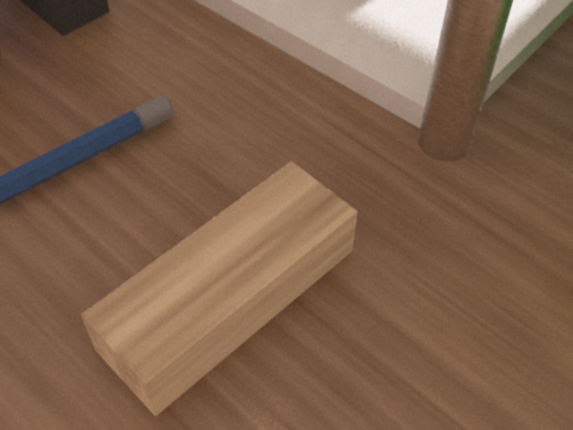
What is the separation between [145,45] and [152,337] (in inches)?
5.66

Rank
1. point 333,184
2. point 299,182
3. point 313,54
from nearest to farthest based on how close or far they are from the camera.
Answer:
1. point 299,182
2. point 333,184
3. point 313,54

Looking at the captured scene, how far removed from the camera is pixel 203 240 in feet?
0.685

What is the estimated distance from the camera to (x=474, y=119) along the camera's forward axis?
244mm

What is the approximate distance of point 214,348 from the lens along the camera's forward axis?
201 millimetres

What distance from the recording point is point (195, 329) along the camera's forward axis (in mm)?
192

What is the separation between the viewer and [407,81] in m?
0.267

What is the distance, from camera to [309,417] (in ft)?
0.657

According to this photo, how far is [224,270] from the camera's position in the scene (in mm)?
203

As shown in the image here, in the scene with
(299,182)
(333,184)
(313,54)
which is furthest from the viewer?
(313,54)

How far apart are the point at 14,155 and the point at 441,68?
0.146 meters

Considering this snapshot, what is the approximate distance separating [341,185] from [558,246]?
2.81 inches

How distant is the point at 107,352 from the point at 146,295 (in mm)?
18

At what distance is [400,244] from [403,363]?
4.1 cm

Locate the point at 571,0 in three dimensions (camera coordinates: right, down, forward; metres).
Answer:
(0.113, -0.085, 0.297)

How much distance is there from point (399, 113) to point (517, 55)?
2.01 inches

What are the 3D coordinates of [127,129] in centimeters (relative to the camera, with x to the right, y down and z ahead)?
(-5.5, -2.9, 25.7)

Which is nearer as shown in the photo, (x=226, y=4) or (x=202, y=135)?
(x=202, y=135)

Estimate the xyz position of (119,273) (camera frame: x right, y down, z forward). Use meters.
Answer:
(-0.051, 0.018, 0.228)

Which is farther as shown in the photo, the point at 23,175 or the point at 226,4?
the point at 226,4

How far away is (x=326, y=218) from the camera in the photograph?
214mm

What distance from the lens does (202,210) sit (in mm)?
243
